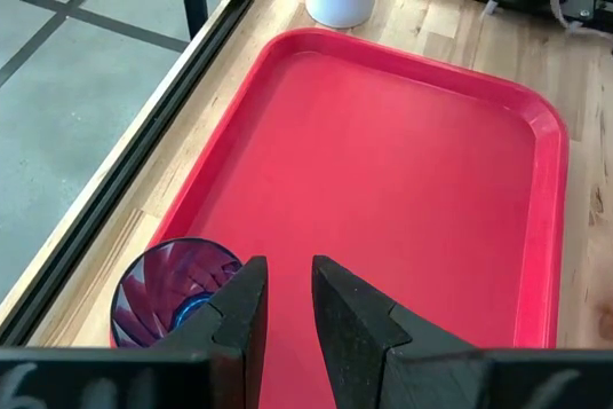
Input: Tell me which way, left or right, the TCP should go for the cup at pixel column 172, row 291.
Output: left
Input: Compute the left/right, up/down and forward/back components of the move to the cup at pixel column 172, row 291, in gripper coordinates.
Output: left: 7.2 centimetres, down: 8.6 centimetres, forward: 12.7 centimetres
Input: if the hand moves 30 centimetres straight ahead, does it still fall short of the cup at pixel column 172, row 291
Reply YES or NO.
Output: NO
